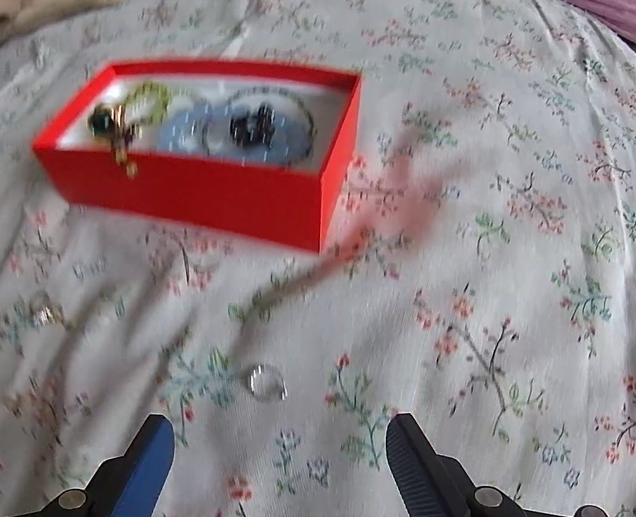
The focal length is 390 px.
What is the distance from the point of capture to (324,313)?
0.597ft

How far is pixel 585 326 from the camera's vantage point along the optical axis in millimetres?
176

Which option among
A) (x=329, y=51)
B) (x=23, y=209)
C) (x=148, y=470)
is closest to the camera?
(x=148, y=470)

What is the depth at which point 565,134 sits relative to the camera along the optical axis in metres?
0.258

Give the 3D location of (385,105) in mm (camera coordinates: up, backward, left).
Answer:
(116, -274, -52)

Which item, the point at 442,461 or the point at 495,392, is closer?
the point at 442,461

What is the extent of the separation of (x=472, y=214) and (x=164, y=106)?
196 millimetres

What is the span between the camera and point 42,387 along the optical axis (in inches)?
6.36

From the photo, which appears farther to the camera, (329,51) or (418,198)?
(329,51)

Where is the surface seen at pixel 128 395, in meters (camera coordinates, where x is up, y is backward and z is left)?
(-0.063, -0.160, 0.090)

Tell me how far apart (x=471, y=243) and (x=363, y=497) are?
139mm

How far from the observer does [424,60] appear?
11.89 inches

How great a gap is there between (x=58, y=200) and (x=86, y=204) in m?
0.027

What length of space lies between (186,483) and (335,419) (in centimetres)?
7.2

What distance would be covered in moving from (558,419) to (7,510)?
0.940 feet

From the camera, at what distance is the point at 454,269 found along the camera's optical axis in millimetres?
191

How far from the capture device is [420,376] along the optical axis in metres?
0.166

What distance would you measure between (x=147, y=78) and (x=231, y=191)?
0.136 meters

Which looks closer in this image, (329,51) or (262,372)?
(262,372)

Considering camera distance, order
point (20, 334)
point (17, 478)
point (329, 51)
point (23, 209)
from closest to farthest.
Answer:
1. point (17, 478)
2. point (20, 334)
3. point (23, 209)
4. point (329, 51)

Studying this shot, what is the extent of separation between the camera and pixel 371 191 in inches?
9.29

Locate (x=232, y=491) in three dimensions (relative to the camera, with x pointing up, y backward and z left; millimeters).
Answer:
(-96, -138, 35)

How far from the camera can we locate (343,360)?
0.173 m
